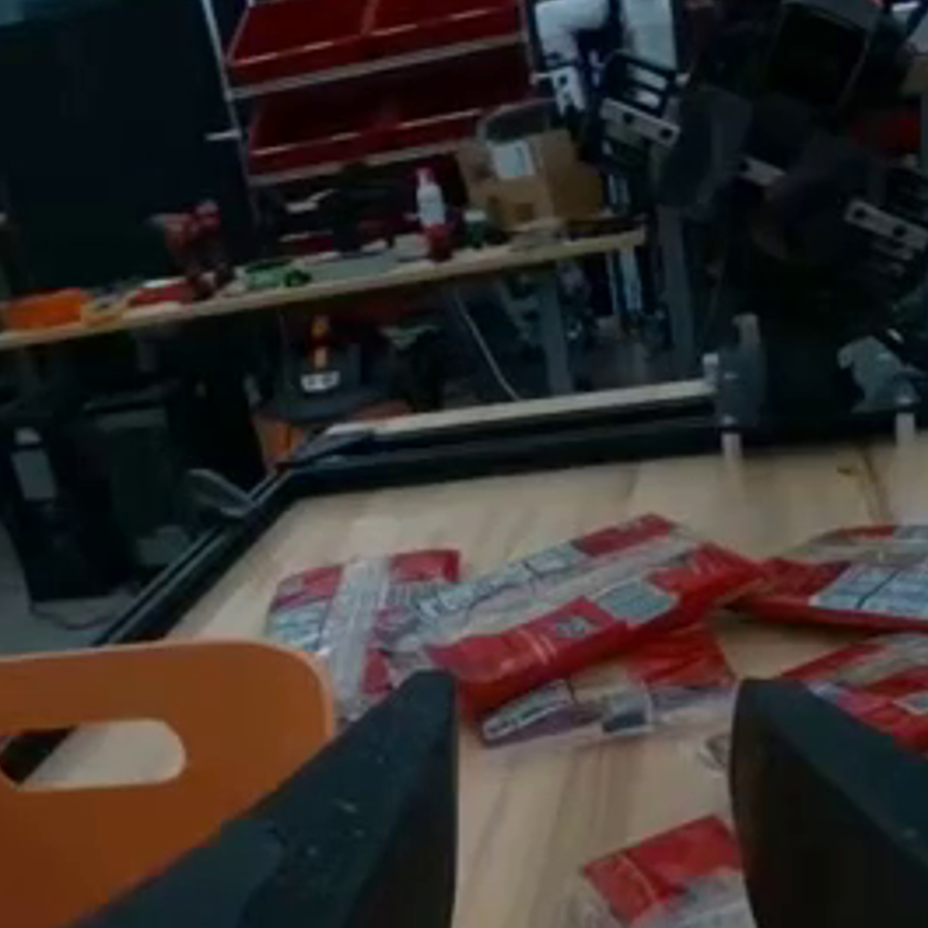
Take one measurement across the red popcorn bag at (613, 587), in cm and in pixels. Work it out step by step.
Actual span ~ 14.3 cm
Endpoints: (437, 663), (714, 544)
Span in pixels = sqrt((714 - 437)**2 + (663 - 544)**2) = 301 px
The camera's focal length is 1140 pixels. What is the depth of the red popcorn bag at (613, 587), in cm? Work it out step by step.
Distance = focal length * actual span / span in pixels = 1140 * 14.3 / 301 = 54.2 cm
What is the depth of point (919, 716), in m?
0.367
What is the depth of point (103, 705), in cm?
31.7
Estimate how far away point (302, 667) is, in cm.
28.4
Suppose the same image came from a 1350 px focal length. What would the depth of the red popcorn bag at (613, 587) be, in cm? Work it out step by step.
Distance = focal length * actual span / span in pixels = 1350 * 14.3 / 301 = 64.1 cm
